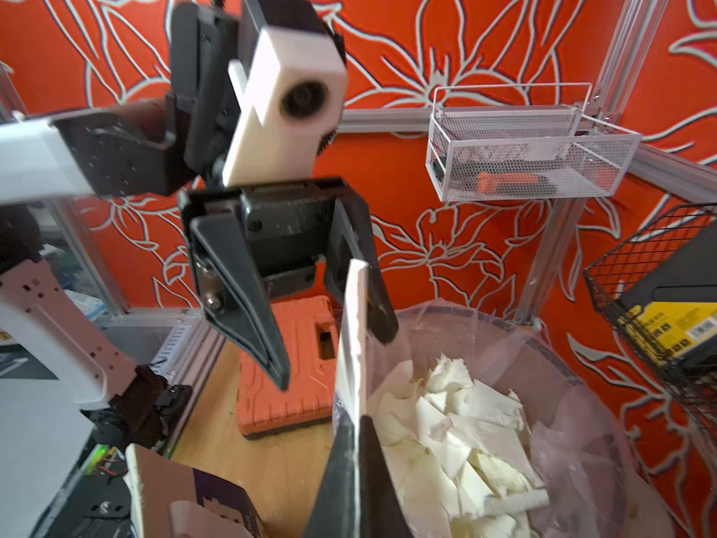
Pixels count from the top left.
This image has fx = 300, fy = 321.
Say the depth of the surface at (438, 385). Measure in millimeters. 386 mm
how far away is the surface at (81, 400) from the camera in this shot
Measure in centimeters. 40.1 cm
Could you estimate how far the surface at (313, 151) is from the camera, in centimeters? 16.5 cm
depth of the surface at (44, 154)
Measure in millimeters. 220 mm
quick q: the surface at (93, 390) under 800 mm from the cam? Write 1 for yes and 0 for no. 1
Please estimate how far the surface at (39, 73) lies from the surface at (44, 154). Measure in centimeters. 47.1 cm
